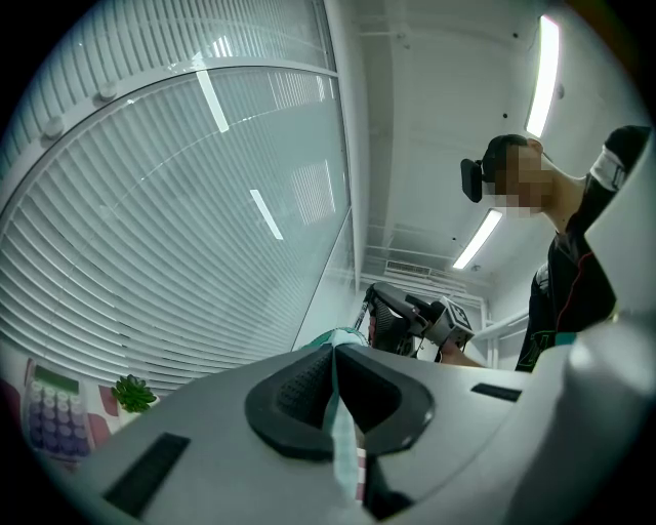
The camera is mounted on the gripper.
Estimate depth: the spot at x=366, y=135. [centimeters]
148 cm
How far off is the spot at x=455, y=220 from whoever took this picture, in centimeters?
202 cm
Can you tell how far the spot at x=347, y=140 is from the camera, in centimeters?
97 cm
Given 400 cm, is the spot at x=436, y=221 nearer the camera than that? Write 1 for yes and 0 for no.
1
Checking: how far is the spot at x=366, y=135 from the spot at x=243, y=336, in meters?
2.16 m
